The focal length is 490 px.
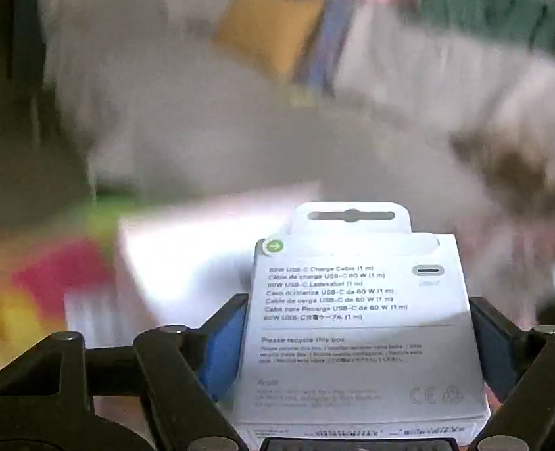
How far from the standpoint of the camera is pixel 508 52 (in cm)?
92.6

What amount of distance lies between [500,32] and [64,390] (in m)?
1.06

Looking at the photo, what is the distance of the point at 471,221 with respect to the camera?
2.376 ft

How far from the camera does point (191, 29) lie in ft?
6.05

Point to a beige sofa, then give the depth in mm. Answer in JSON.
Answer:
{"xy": [289, 95], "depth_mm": 1237}

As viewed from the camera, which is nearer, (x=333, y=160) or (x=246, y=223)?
(x=246, y=223)

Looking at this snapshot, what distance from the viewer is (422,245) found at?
0.473ft

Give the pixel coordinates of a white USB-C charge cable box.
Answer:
(359, 325)

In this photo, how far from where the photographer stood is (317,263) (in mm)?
146

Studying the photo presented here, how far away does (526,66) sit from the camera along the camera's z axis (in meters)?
0.90

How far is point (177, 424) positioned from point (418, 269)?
0.299 ft

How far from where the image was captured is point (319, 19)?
1299 mm

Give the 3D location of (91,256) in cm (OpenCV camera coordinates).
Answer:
(-17.5, 3.0, 43.8)

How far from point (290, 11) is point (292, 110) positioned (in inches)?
15.77

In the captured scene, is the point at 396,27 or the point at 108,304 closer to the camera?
the point at 108,304

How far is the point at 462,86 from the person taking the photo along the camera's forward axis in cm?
102.9

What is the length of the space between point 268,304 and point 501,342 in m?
0.06

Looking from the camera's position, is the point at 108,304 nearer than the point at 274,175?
Yes

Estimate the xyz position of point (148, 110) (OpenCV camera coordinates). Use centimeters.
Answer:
(-29.9, -25.4, 107.2)
